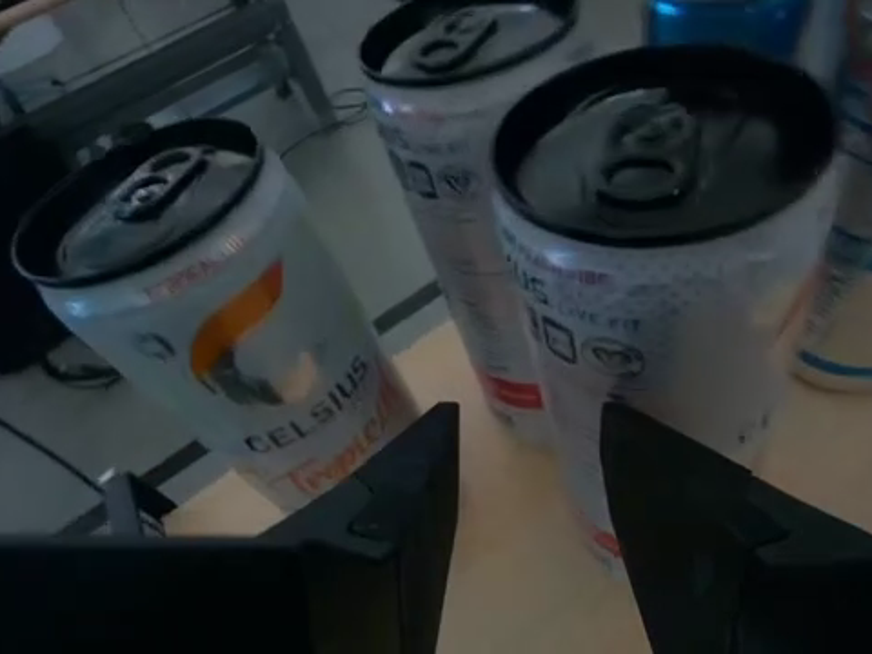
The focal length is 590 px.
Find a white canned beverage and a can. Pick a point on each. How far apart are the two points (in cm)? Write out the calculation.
White canned beverage: pixel (175, 257), depth ≈ 10.7 cm
Can: pixel (667, 146), depth ≈ 9.1 cm
Gap in the image plane ≈ 8.6 cm
Depth gap = 10.7 − 9.1 = 1.6 cm
Distance = √(gap in the image plane² + depth gap²) = √(8.6² + 1.6²) = 8.7 cm
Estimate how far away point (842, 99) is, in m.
0.16
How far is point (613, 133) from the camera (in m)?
0.10
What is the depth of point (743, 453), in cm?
12.0
